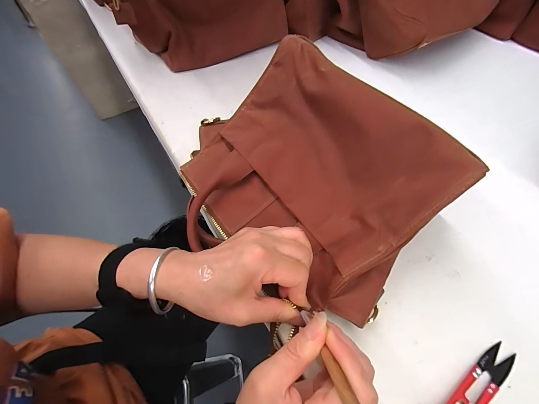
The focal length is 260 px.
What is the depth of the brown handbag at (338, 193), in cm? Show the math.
Edge pixels: (203, 120), (399, 252)
True span: about 23.1 cm
Span in the image = sqrt((399 - 203)^2 + (252 - 120)^2) = 236 px
Depth = focal length * true span / span in the image = 260 * 23.1 / 236 = 25.4 cm
